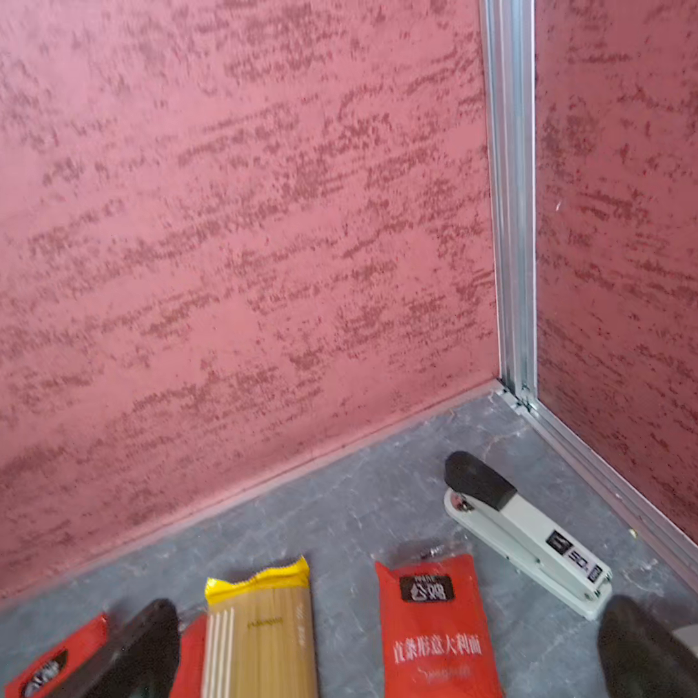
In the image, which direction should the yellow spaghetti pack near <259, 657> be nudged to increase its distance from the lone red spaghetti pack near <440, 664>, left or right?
Left.
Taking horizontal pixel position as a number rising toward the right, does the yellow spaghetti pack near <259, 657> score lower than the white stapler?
Yes.
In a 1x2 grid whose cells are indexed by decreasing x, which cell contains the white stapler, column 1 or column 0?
Column 0.
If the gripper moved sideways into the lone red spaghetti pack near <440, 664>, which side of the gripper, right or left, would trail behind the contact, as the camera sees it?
Left.
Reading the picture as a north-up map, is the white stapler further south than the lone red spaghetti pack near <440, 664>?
No.
